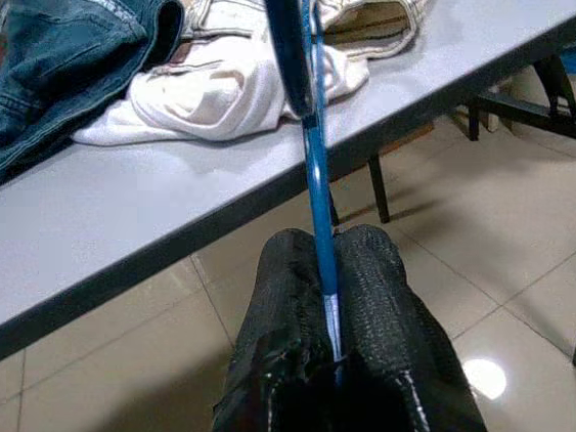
Of the pair pixel (526, 282) and pixel (289, 301), the one farther out is pixel (526, 282).
Of the pair pixel (466, 90) and pixel (336, 8), the one farther out is pixel (336, 8).
Of the pair pixel (162, 20) and pixel (373, 274), the one farther out is pixel (162, 20).
Pixel (115, 176) lies at roughly 235 millimetres from the camera.
The vector from pixel (526, 282) to pixel (289, 301) has a length of 1046 millimetres.
Measured point to point, pixel (162, 20) and pixel (115, 176) are 164 millimetres apart.
A string stretched from pixel (466, 90) to pixel (336, 8) would measure 113 millimetres.
